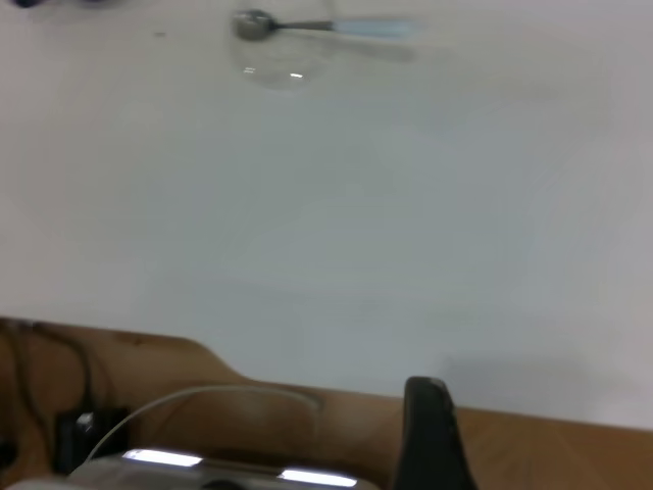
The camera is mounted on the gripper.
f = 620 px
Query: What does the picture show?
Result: A spoon with a pale blue handle rests on a clear round item on a white surface, with a brown area, cables and dark gripper parts along the bottom.
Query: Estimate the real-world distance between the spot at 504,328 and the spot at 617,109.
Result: My estimate is 180mm.
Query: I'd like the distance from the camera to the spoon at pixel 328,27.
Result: I'd estimate 495mm.
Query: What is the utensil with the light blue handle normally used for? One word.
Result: Scooping
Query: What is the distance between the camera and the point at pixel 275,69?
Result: 497mm.
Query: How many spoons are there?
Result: Just one
